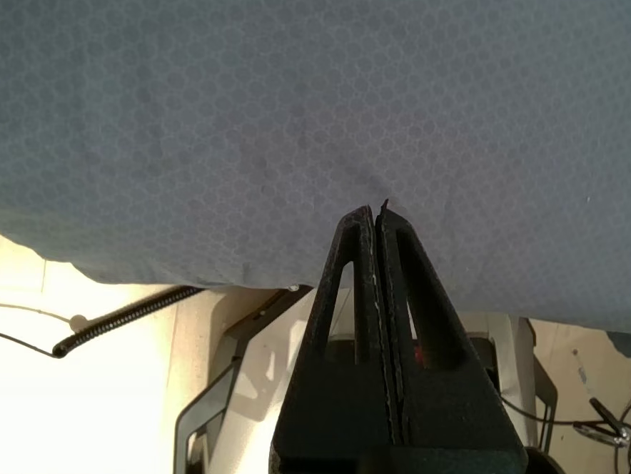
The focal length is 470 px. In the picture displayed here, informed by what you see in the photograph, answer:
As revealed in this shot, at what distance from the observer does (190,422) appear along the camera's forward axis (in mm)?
572

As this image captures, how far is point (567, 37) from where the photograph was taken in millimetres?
238

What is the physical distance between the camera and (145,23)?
0.595 feet

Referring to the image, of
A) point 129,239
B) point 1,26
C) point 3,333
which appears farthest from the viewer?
point 3,333

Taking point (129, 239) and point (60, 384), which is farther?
point (60, 384)

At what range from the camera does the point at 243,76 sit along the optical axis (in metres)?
0.195

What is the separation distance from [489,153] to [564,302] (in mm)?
130

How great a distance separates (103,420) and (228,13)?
0.771 m

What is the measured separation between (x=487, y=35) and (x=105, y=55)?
17.2cm

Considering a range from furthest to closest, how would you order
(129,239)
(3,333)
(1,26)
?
(3,333), (129,239), (1,26)

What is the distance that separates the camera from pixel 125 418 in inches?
30.86

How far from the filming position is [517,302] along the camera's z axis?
29.8cm

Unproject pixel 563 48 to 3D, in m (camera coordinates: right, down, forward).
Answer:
(0.130, -0.098, 0.238)

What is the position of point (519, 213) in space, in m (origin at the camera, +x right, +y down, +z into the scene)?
(0.115, -0.013, 0.258)

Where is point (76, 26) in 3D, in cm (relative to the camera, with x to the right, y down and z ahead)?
(-9.1, -8.0, 17.9)

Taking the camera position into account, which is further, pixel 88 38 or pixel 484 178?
pixel 484 178

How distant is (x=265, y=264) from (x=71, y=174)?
0.099 meters

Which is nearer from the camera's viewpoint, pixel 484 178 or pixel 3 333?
pixel 484 178

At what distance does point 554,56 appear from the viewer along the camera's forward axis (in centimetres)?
23.8

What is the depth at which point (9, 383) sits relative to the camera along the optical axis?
0.719m

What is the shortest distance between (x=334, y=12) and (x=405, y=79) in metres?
0.044

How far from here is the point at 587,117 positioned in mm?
252

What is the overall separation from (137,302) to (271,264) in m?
0.572
